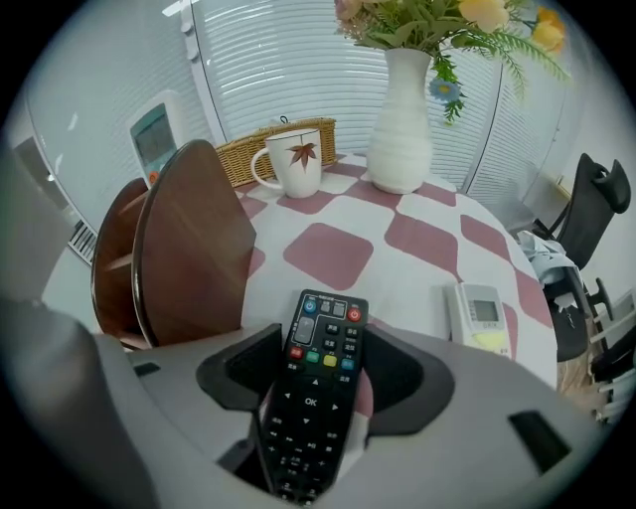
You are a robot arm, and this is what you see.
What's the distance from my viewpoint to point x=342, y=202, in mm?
~212 millimeters
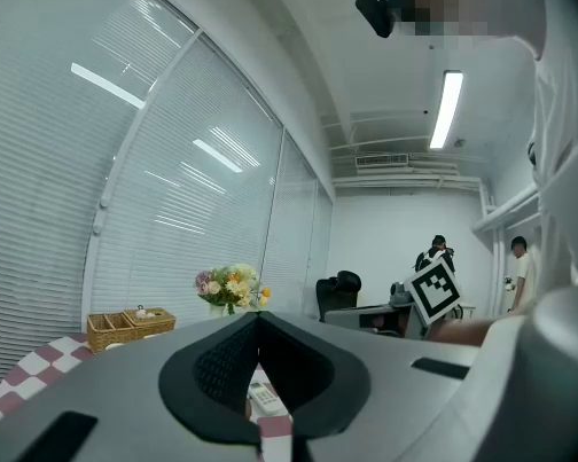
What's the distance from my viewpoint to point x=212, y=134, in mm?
~816 millimeters
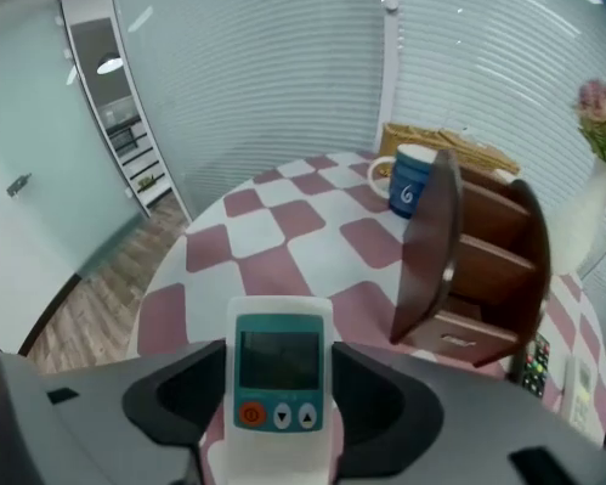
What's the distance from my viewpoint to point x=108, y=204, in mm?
~1117 millimeters
